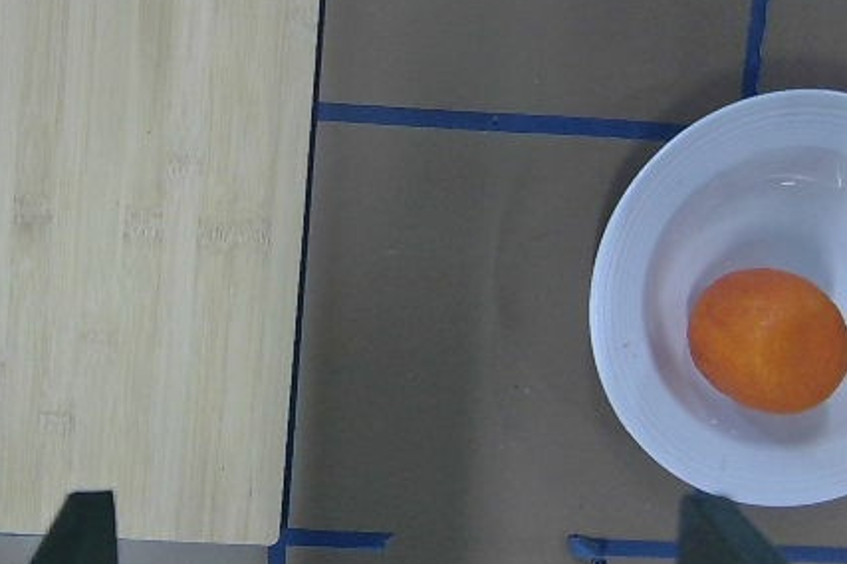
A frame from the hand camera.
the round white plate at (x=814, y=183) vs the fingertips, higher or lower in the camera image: Higher
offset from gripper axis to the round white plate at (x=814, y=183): Right 25 centimeters; up 3 centimeters
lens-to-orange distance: 45 centimeters
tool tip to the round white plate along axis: 34 centimeters
